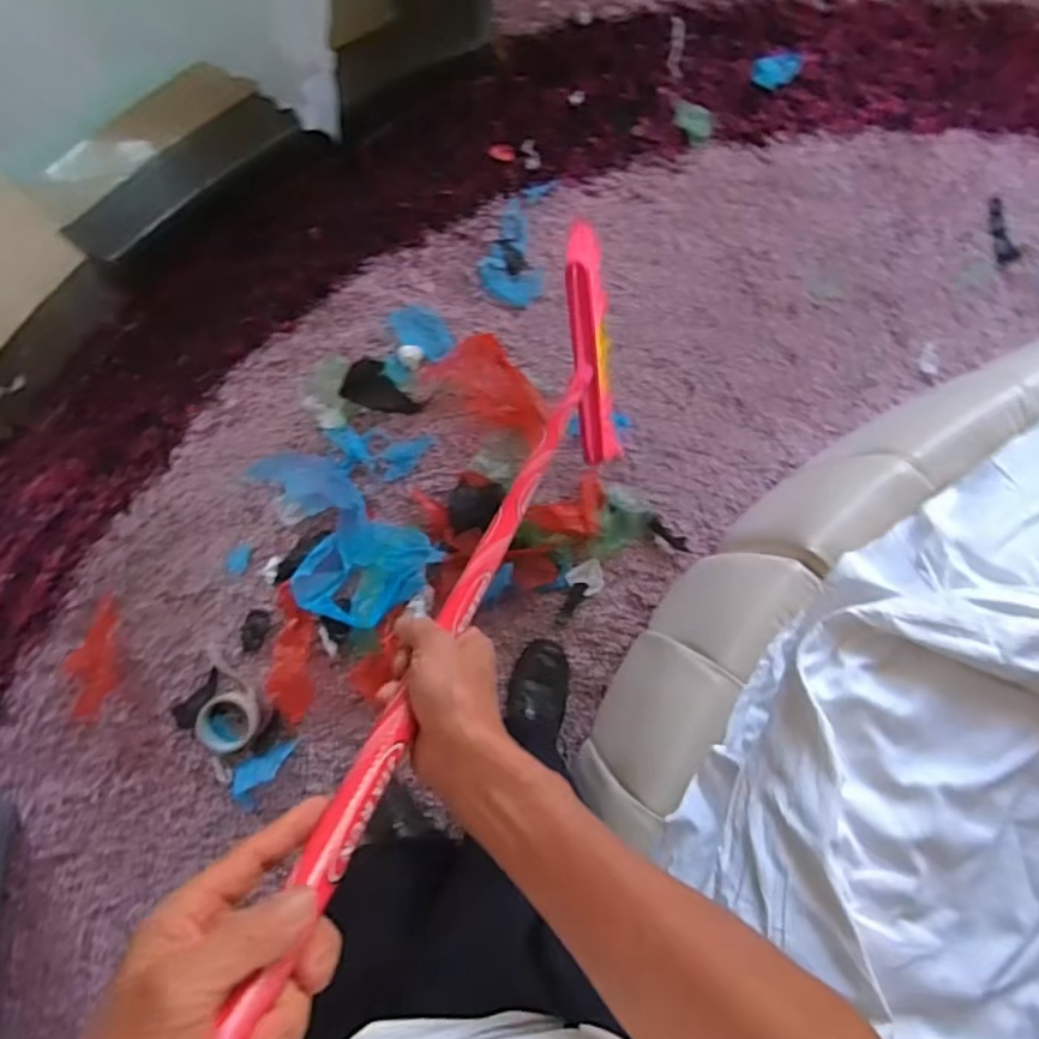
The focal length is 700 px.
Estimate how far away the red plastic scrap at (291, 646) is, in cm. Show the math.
Edge pixels: (288, 587), (282, 719)
True size ≈ 21.3 cm
Size in the image = √((288 - 282)² + (719 - 587)²) = 132 px
Depth = focal length × true size / size in the image = 700 × 21.3 / 132 = 113.0 cm
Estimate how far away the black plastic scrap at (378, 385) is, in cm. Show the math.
Edge pixels: (343, 377), (423, 405)
True size ≈ 13.8 cm
Size in the image = √((423 - 343)² + (405 - 377)²) = 85 px
Depth = focal length × true size / size in the image = 700 × 13.8 / 85 = 113.6 cm
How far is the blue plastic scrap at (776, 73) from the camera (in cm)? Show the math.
Edge pixels: (751, 81), (802, 57)
True size ≈ 10.0 cm
Size in the image = √((802 - 751)² + (81 - 57)²) = 56 px
Depth = focal length × true size / size in the image = 700 × 10.0 / 56 = 125.0 cm
